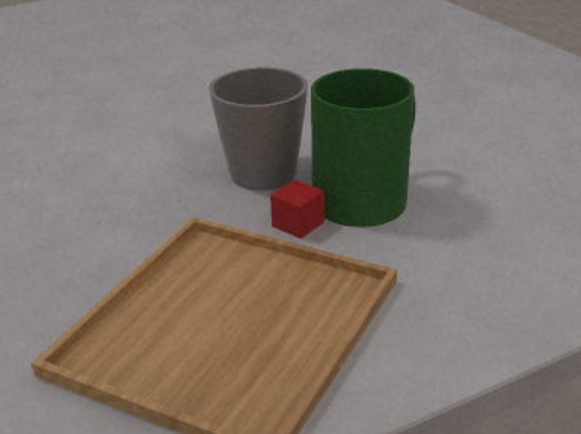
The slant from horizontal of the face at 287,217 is 90 deg.
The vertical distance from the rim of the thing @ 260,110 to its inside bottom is 83 millimeters.
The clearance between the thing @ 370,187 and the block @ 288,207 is 5 millimeters.
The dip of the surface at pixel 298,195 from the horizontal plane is 0 deg.
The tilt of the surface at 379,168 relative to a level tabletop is 90 deg.
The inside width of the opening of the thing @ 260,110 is 79 millimeters.
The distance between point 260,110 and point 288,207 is 87 millimeters.
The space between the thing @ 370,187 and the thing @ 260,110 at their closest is 17 millimeters.
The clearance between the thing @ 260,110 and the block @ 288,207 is 37 millimeters.
